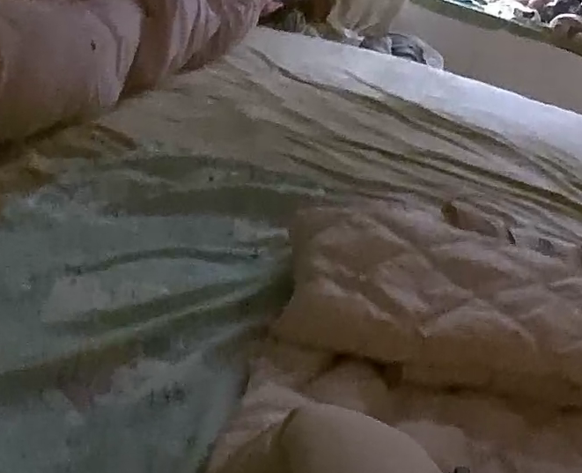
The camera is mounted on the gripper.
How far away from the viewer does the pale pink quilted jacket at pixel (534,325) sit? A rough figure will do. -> 35 cm
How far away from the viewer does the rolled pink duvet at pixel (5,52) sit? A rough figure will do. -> 62 cm
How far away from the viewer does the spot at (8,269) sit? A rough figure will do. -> 46 cm
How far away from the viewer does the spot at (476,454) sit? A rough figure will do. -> 29 cm
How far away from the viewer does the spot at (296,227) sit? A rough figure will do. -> 49 cm
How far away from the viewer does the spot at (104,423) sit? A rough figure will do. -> 31 cm
